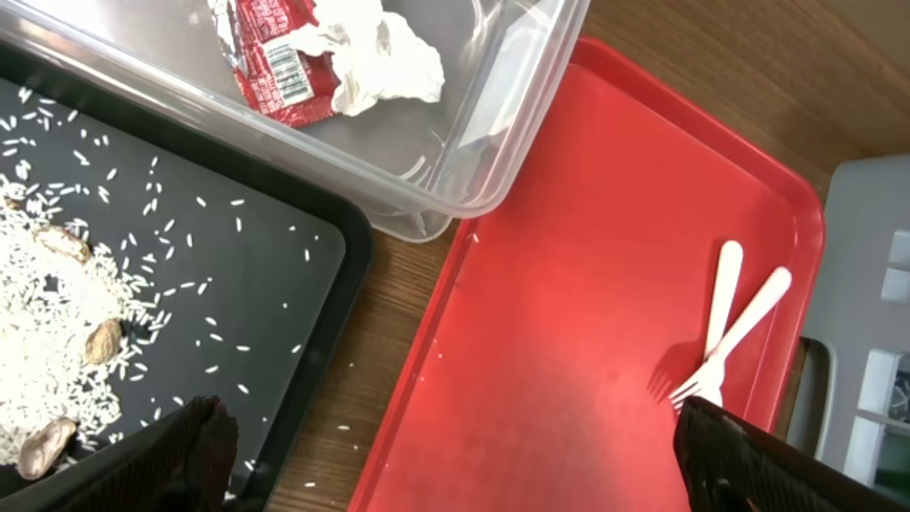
Operator: what in-plane offset gets the end effector aligned with the red tray at pixel <529, 424> in the wrist cam view
A rough figure will do.
Robot: 0.05m to the right, 0.16m down
Operator: In order to align with the fork at pixel <703, 384>, should the arm translate left or right?
Robot: Right
Operator: I want to know the distance between the gripper fingertips and the red wrapper at pixel <286, 84>. A rough figure will do.
Robot: 0.21m
Operator: Guess how far the red tray at pixel <529, 424> is from the lens. A rough figure will do.
Robot: 0.31m
